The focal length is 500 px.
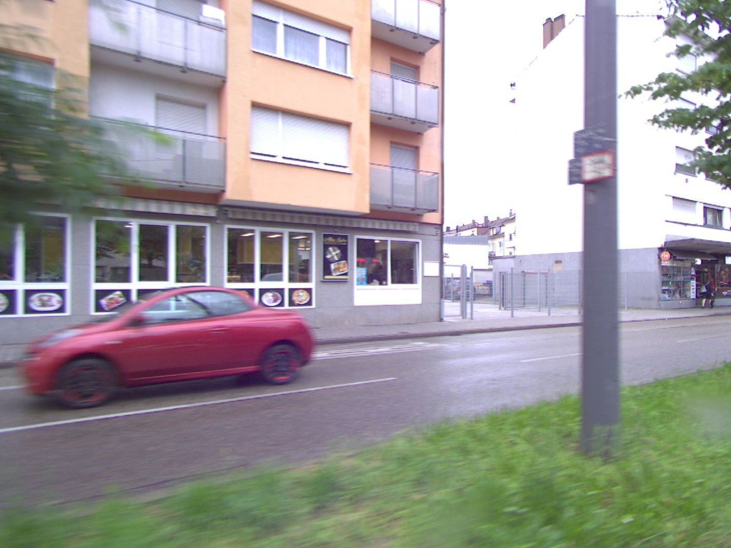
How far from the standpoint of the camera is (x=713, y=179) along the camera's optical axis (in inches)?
311

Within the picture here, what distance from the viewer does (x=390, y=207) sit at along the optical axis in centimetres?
1738

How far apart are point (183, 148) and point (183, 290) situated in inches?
146

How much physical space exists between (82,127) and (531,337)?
1314 centimetres

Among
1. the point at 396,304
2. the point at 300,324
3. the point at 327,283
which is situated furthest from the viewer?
the point at 396,304

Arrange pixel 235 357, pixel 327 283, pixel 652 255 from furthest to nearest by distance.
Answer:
pixel 652 255
pixel 327 283
pixel 235 357

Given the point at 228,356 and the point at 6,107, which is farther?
the point at 228,356

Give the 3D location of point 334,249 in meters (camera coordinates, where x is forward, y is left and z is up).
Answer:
(16.66, 0.99, 0.76)

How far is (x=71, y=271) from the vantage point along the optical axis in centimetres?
1301

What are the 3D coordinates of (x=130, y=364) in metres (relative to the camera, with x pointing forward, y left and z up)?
(6.69, 2.99, -1.11)

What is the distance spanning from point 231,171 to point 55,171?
12.5 meters

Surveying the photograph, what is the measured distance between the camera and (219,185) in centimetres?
1404

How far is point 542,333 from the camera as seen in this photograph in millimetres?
14714

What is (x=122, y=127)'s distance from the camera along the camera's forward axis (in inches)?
73.1

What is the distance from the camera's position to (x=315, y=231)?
16.5 metres

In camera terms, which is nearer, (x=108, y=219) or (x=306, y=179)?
(x=108, y=219)

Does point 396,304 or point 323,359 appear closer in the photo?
point 323,359

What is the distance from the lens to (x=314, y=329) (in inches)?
305

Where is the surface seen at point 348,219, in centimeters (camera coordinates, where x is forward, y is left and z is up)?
(1680, 54, 174)

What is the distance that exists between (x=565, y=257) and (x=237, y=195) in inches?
994

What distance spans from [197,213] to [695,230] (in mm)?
29529

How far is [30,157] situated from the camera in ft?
7.22

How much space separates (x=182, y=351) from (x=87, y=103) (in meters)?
5.44
